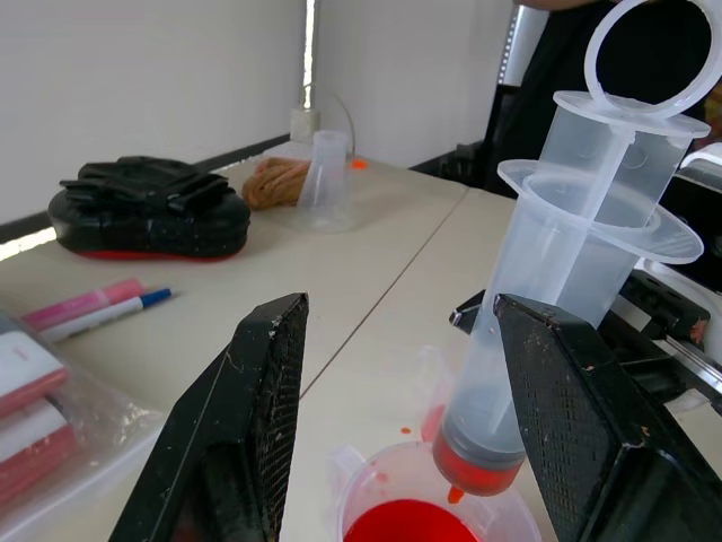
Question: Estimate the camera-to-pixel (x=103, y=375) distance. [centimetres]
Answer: 36.4

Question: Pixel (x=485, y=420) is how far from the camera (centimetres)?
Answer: 15.4

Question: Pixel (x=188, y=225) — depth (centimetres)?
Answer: 49.1

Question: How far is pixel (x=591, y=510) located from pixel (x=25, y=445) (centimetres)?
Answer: 32.0

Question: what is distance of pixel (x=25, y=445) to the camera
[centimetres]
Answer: 26.8

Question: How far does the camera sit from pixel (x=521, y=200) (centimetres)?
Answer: 12.6

